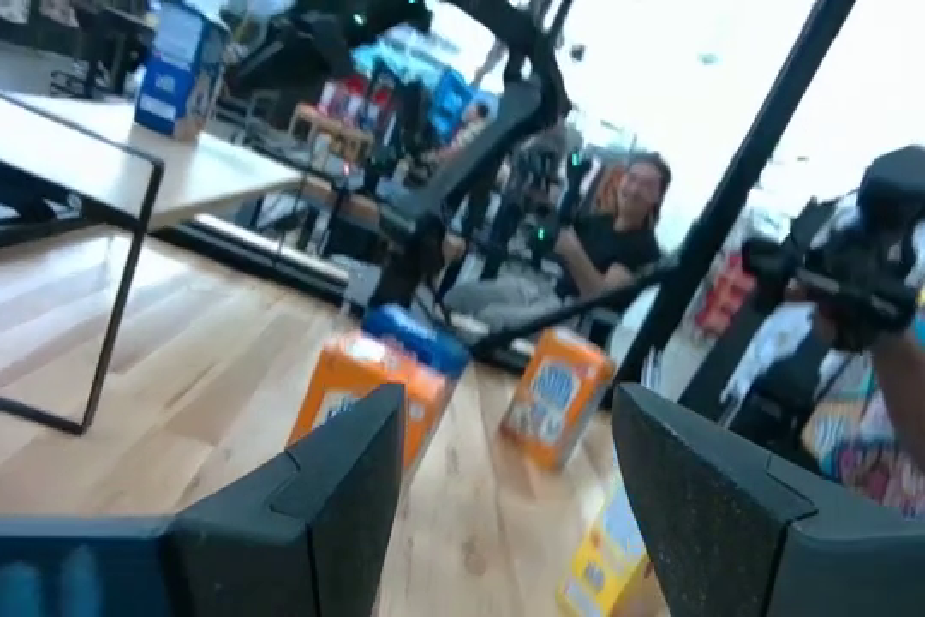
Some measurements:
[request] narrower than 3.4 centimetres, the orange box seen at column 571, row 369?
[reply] nope
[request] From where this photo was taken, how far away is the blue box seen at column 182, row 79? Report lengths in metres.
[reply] 0.541 metres
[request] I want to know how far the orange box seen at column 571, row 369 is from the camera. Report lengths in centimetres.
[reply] 55.7 centimetres
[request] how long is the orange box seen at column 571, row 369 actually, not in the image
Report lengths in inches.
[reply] 5.3 inches
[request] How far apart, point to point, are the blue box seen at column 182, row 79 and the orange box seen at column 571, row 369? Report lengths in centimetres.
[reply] 47.9 centimetres
